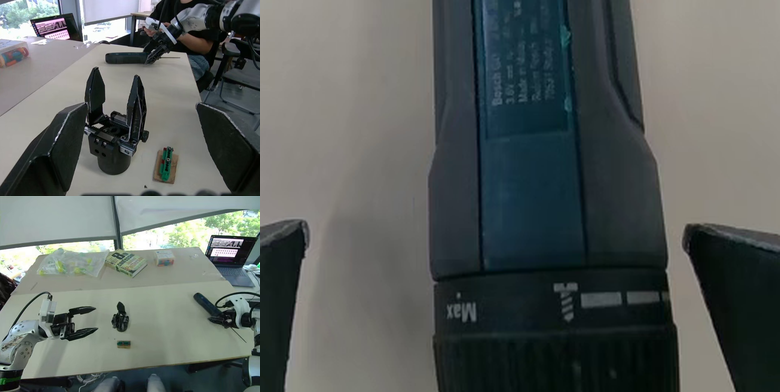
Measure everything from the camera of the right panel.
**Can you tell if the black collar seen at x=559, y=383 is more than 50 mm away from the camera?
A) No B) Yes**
B

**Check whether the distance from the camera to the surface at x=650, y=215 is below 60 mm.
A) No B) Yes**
A

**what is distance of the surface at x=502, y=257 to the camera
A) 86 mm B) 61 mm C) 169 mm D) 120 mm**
A

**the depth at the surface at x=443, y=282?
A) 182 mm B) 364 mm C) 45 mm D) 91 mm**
D

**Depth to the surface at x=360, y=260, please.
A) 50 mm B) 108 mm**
B

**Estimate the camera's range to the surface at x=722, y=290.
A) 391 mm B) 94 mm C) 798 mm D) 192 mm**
B

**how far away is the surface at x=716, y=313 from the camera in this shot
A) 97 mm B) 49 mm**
A

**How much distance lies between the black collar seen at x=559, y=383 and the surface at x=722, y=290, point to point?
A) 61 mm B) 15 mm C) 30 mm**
C

